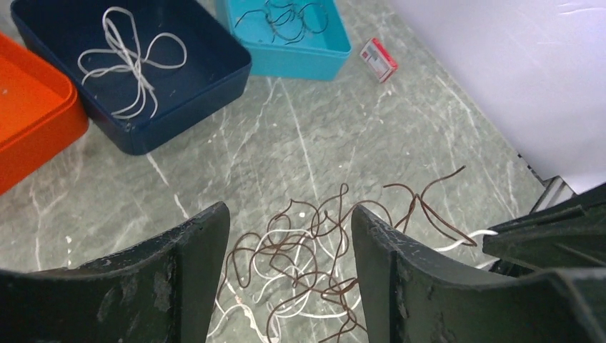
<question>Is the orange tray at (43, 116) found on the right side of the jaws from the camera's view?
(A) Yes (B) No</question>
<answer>(B) No</answer>
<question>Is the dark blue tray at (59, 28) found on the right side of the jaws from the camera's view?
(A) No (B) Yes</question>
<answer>(A) No</answer>
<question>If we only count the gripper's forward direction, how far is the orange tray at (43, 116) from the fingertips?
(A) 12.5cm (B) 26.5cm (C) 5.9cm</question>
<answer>(A) 12.5cm</answer>
